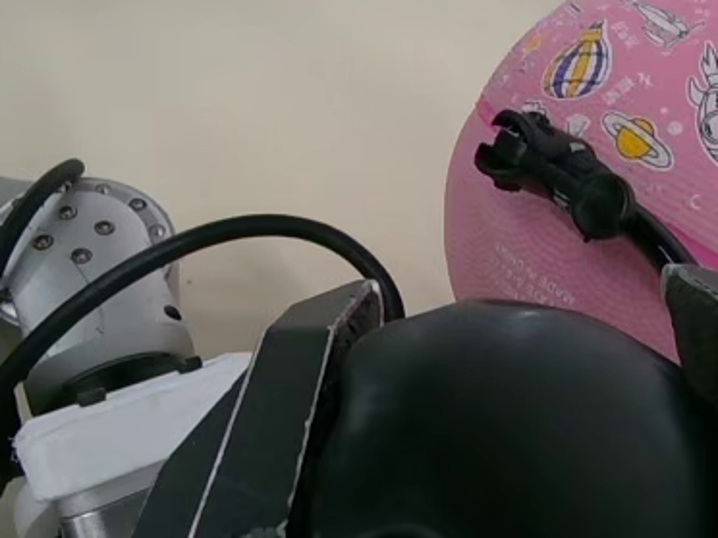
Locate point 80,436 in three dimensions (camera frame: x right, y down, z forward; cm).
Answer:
(-5.8, 3.5, 16.6)

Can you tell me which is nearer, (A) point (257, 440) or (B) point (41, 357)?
(A) point (257, 440)

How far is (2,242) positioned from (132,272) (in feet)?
0.18

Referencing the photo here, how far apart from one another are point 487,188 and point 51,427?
13.2cm

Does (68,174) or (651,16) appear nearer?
(651,16)

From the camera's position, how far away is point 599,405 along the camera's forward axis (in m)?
0.07

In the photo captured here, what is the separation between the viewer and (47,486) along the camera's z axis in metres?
0.16

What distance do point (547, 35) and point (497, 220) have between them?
61mm

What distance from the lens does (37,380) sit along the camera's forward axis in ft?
0.72

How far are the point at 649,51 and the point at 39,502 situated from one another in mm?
184

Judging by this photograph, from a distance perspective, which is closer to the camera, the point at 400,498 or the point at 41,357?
the point at 400,498

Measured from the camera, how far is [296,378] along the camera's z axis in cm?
7.3

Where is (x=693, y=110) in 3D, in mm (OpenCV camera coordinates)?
(88, -42, 187)

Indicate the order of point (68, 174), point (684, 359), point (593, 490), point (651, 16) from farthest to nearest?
point (68, 174) → point (651, 16) → point (684, 359) → point (593, 490)

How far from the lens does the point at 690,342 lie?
0.09 metres

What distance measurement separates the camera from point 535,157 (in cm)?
17.7

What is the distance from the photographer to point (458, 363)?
0.07m

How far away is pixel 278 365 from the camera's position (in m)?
0.07

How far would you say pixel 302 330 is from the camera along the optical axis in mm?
79

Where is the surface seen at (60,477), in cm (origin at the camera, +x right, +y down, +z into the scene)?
(-6.0, 4.3, 16.1)

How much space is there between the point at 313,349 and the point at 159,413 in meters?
0.11

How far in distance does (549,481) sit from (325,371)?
0.02 metres

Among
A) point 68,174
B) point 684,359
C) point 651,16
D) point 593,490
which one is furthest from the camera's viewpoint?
point 68,174
